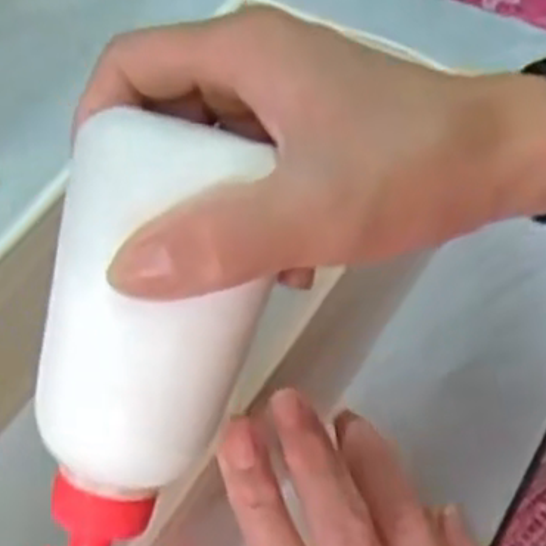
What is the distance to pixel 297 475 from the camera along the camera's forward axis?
323 millimetres

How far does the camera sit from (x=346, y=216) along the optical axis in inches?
9.63

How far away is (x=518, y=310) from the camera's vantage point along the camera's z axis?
17.14 inches

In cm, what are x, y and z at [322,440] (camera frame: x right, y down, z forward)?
(1.6, 5.5, 32.9)

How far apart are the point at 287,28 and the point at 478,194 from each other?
6.9 centimetres

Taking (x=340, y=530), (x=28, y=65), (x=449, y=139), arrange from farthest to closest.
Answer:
(x=28, y=65) > (x=340, y=530) > (x=449, y=139)

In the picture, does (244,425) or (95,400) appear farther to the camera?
(244,425)

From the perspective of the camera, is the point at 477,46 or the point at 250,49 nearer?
the point at 250,49

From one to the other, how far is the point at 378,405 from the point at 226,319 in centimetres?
19.0

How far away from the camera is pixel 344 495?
12.53 inches

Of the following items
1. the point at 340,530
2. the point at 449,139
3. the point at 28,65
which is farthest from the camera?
the point at 28,65

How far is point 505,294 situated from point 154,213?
8.92 inches

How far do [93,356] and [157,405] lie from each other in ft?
0.07

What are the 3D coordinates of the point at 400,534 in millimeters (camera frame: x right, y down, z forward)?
(41, 84, 327)

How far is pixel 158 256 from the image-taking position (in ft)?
0.81

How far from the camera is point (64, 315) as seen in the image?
0.879ft

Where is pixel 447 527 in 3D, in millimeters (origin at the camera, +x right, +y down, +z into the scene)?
(64, 92, 368)

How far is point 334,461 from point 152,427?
76mm

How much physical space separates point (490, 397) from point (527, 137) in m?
0.20

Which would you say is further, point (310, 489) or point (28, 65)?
point (28, 65)

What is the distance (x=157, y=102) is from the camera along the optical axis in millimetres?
289

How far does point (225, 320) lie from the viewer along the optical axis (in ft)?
0.87

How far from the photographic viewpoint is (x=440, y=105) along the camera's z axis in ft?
0.87
